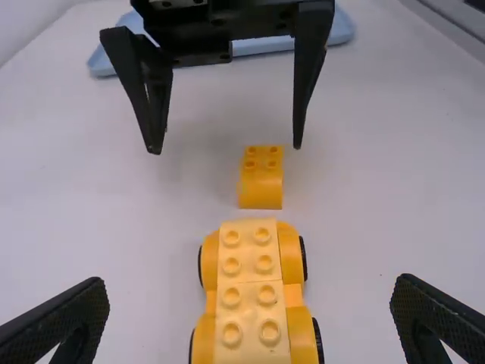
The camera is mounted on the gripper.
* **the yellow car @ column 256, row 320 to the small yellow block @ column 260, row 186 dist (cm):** 10.2
